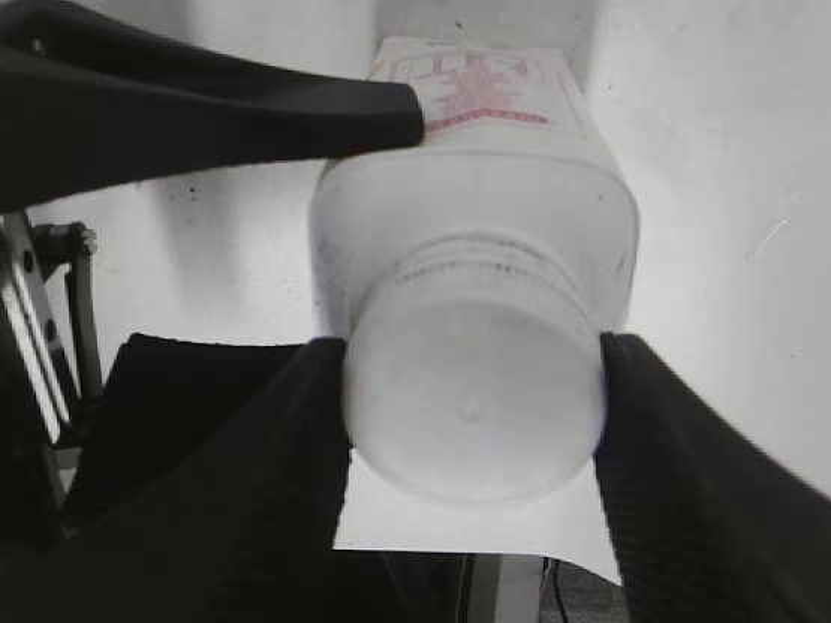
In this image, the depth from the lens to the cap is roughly 10.2 centimetres.
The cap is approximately 3.6 centimetres in width.
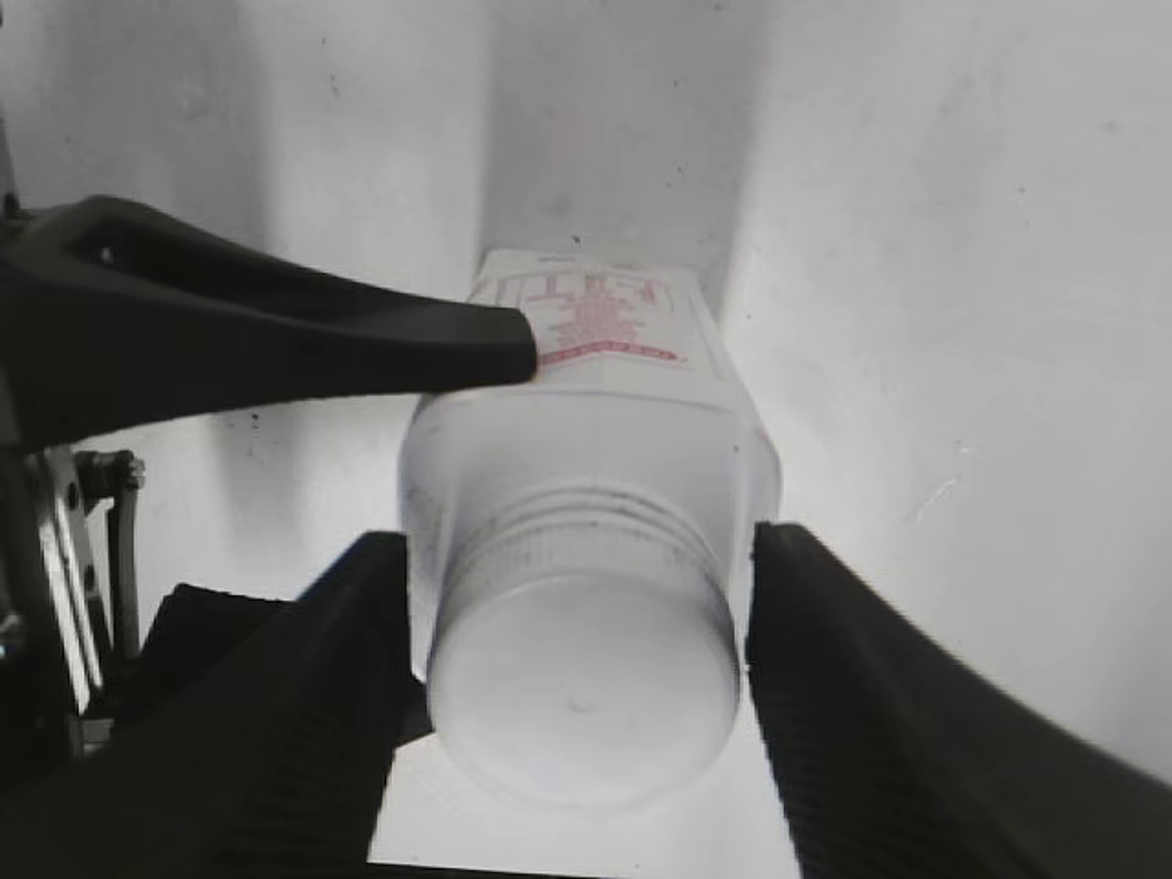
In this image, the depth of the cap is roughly 10.7 centimetres.
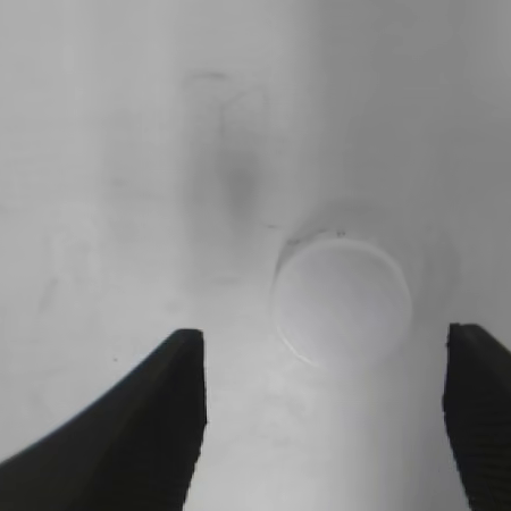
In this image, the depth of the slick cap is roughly 15.9 centimetres.
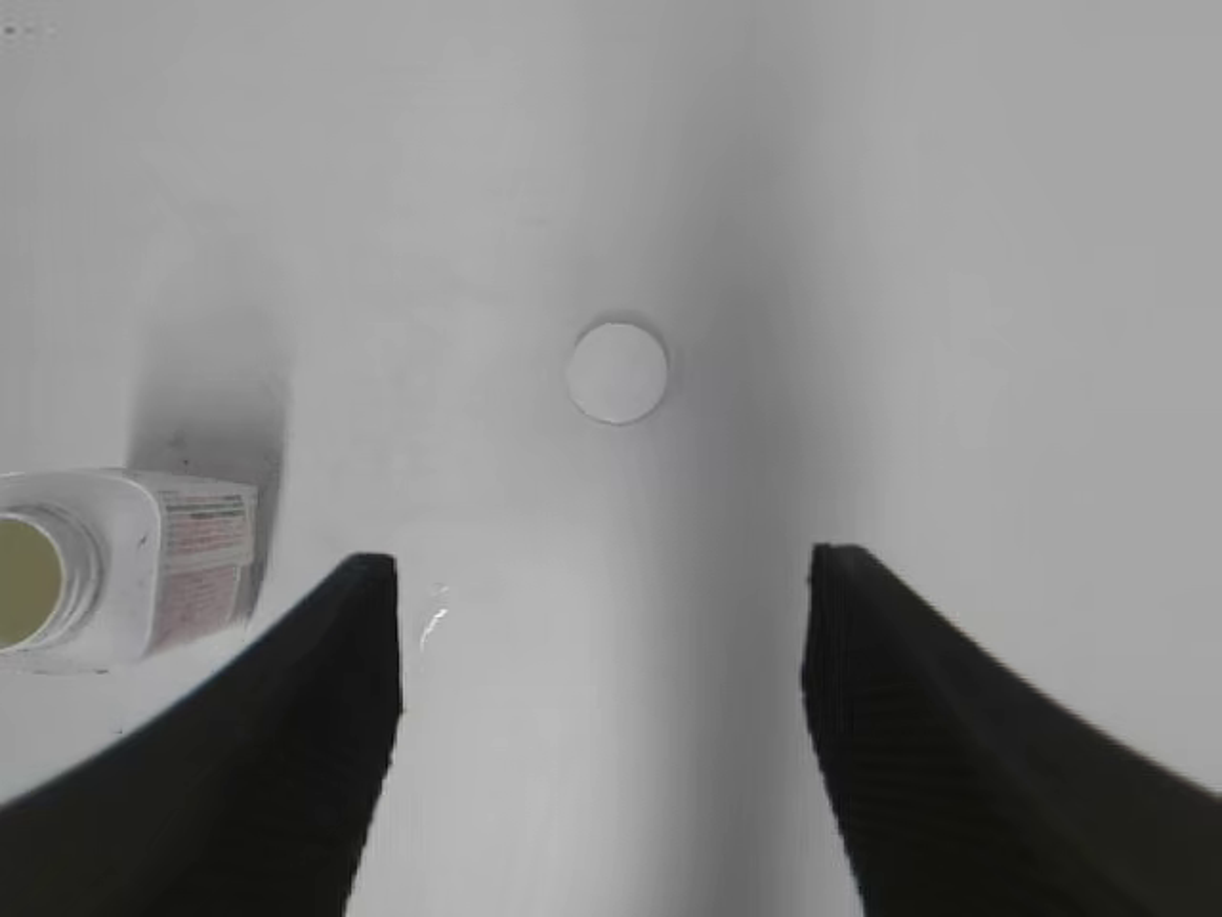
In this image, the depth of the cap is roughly 36.0 centimetres.
